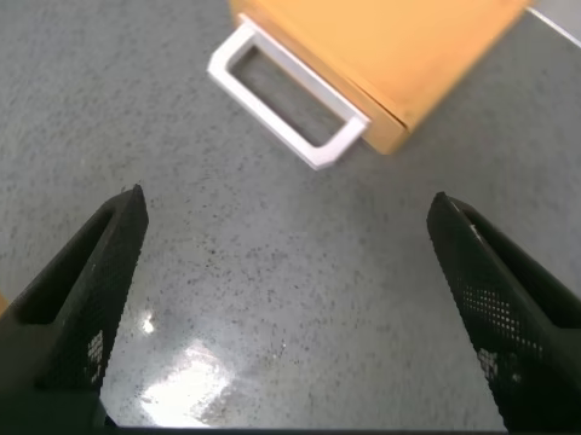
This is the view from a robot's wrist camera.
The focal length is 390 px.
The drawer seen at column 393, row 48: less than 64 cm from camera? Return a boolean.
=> true
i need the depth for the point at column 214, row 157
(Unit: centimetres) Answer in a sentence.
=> Relative to the camera, the point at column 214, row 157 sits at a depth of 38.1 cm.
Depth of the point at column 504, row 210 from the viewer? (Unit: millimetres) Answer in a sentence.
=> From where the picture was taken, the point at column 504, row 210 is about 375 mm away.
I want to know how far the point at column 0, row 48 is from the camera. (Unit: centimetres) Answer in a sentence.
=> The range from the camera to the point at column 0, row 48 is 39.8 cm.
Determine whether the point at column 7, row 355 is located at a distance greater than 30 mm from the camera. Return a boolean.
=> true
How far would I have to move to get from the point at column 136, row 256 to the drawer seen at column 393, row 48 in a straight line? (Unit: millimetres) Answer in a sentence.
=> The distance separating the point at column 136, row 256 and the drawer seen at column 393, row 48 is roughly 279 mm.
